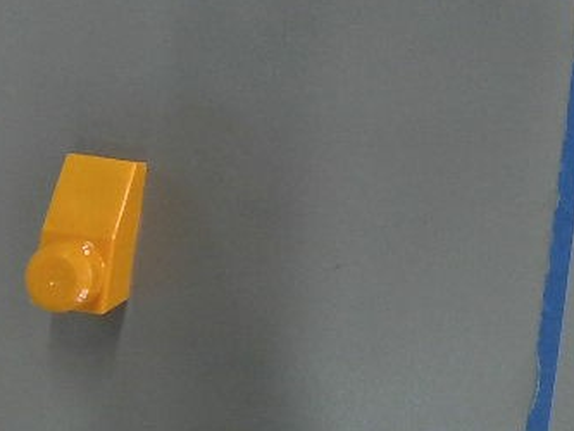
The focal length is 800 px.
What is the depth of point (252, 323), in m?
0.362
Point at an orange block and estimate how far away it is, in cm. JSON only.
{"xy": [80, 266], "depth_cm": 31.3}
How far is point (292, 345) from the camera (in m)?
0.361
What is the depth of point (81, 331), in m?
0.363
